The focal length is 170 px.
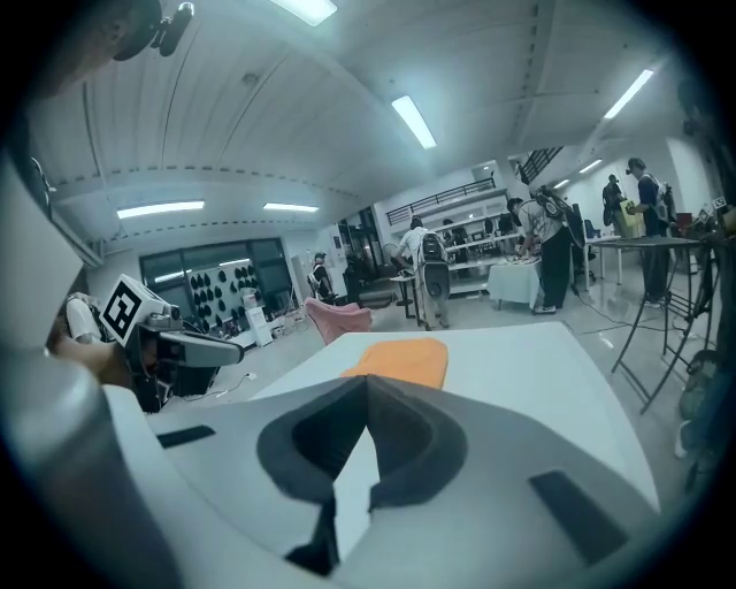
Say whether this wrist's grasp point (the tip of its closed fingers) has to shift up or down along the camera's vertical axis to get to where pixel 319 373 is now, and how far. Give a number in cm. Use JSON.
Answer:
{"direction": "down", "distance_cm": 20.3}

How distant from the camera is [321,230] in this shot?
5.448m

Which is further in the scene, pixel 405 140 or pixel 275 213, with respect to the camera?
pixel 275 213

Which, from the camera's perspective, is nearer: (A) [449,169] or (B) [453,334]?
(B) [453,334]

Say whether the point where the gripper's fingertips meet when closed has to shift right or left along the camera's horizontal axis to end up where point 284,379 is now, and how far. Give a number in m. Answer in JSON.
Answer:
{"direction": "left", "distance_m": 0.257}

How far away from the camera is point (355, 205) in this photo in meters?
4.374

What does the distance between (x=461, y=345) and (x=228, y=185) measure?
10.849 feet

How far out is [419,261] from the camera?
6.786ft

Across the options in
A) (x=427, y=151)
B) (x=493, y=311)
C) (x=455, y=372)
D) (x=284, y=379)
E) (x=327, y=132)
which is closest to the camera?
(x=455, y=372)

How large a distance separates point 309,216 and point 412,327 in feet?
12.772

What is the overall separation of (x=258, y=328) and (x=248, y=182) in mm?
2789

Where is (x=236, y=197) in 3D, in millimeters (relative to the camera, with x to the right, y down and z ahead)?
(-2245, -1613, 2356)

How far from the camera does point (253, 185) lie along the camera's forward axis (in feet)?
7.316

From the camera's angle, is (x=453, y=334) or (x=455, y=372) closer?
(x=455, y=372)

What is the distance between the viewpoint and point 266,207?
2542 mm

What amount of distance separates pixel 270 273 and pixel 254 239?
997 mm

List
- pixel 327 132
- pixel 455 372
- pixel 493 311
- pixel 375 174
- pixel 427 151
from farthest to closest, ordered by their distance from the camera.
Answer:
pixel 375 174
pixel 427 151
pixel 493 311
pixel 327 132
pixel 455 372

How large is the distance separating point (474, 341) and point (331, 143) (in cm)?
280.4

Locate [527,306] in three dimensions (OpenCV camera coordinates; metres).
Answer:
(2.243, 0.221, 1.905)

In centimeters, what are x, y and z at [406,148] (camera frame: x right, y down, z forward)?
(68.4, -243.5, 244.8)

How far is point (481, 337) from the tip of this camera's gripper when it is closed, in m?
0.483

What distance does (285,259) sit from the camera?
4.631 metres

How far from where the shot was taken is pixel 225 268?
341.1 centimetres

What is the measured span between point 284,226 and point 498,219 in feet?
16.565

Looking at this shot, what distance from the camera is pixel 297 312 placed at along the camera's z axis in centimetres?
418.6

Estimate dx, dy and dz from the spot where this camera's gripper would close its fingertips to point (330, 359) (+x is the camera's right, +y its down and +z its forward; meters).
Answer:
(-0.118, 0.185, 0.464)

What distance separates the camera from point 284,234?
14.693 feet
